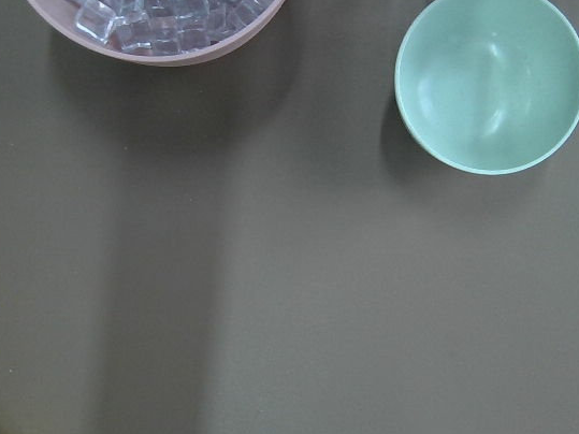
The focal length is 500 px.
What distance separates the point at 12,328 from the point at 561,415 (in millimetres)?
453

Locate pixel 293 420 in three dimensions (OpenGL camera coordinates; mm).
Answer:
(4, -165, -408)

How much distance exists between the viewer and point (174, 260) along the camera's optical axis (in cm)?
40.5

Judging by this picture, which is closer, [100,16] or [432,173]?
[100,16]

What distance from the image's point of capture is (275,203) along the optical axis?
0.405m

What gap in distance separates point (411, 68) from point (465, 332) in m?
0.216

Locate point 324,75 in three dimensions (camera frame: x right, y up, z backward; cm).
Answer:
(2.9, 11.5, -40.2)

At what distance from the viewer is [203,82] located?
40.2 centimetres

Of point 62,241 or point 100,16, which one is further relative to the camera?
point 62,241

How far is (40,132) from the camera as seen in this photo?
40.3cm

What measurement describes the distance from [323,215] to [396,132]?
9.0 cm

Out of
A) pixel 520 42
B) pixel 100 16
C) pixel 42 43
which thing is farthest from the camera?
pixel 42 43

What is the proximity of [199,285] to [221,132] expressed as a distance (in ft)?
0.411

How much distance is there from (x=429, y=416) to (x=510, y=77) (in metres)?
0.280

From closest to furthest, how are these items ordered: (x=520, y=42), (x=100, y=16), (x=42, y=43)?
(x=100, y=16) < (x=520, y=42) < (x=42, y=43)

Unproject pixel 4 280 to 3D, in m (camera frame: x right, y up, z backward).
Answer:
(-0.230, -0.052, -0.405)

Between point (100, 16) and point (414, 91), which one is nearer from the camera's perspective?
point (100, 16)

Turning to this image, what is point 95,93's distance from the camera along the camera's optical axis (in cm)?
40.2

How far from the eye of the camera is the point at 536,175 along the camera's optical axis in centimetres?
40.4

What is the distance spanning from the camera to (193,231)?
0.405m

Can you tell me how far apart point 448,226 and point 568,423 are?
0.190 meters

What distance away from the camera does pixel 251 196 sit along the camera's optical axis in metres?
0.404

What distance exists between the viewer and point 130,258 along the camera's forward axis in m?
0.405
